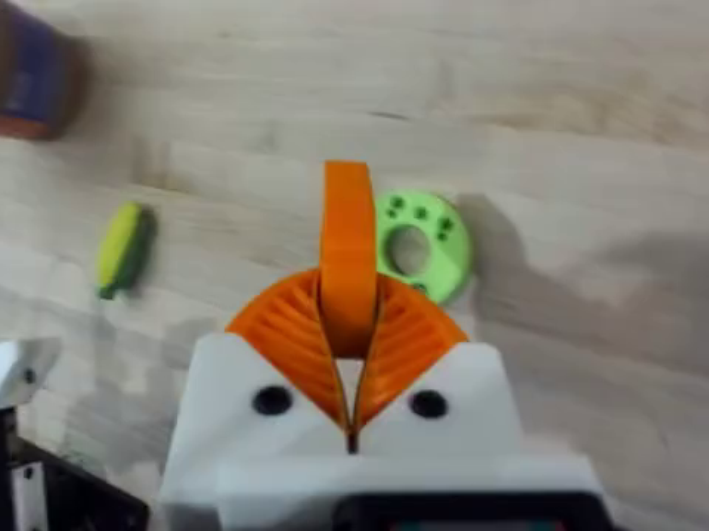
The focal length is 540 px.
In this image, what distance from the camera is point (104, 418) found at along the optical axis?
51.8 centimetres

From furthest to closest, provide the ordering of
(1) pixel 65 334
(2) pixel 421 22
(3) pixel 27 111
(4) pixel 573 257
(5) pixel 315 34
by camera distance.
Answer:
(1) pixel 65 334
(3) pixel 27 111
(5) pixel 315 34
(2) pixel 421 22
(4) pixel 573 257

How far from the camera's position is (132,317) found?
1.662 ft

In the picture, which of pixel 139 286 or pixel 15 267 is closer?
pixel 139 286

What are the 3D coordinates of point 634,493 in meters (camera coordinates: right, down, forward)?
(0.177, 0.145, 0.349)

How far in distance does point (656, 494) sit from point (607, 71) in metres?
0.27

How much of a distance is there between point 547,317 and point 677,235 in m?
0.09

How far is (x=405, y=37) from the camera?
411 mm

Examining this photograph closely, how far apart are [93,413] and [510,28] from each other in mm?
501

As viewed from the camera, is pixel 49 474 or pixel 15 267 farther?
pixel 15 267

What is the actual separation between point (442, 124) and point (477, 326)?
15.1 centimetres

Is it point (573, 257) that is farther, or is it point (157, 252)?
point (157, 252)

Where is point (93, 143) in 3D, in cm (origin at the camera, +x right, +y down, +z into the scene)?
(-25.9, -12.2, 52.7)

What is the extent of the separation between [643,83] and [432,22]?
0.499 ft

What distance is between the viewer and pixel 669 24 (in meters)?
0.35

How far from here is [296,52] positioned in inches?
17.53

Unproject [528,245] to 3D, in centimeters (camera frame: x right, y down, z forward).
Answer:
(12.0, -1.4, 37.8)

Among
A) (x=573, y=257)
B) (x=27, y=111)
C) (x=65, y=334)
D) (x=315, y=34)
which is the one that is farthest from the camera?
(x=65, y=334)

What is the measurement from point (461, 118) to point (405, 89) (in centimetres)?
5.0

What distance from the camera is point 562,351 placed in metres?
0.37

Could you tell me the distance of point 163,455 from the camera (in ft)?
1.61

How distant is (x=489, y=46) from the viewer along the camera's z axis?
38.8cm

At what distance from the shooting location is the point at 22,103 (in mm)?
483
